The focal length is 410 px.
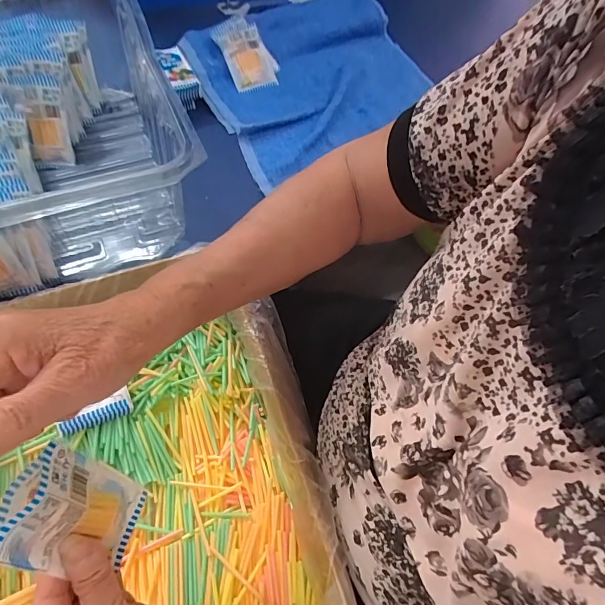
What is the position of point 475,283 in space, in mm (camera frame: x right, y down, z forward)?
(95, -9, 237)

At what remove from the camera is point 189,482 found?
0.371 m

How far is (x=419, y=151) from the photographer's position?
11.16 inches

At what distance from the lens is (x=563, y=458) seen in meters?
0.179

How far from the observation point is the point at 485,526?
0.679 ft

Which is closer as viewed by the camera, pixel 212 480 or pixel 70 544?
pixel 70 544

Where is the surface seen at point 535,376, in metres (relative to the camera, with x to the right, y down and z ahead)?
(0.113, 0.037, 0.205)

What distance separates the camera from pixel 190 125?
0.412 metres

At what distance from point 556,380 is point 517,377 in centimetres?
2.5

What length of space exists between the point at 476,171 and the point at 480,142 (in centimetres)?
1.7

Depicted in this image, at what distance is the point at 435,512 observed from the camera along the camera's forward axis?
0.817 feet

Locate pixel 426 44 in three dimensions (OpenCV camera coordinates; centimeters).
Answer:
(28.1, -58.5, 102.7)

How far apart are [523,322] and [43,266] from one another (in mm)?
451

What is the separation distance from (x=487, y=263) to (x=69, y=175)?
0.555 metres

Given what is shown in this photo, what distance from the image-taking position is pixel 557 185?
0.195 meters

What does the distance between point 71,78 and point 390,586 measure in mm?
706

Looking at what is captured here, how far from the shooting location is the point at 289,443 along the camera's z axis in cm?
32.1

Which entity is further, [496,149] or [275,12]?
[275,12]

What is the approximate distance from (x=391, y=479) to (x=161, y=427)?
0.236 metres

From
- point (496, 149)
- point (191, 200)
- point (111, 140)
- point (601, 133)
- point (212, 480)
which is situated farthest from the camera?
point (111, 140)

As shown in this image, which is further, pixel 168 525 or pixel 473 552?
pixel 168 525

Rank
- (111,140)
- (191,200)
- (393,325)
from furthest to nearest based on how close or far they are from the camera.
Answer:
(111,140)
(191,200)
(393,325)

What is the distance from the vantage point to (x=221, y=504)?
0.360 m
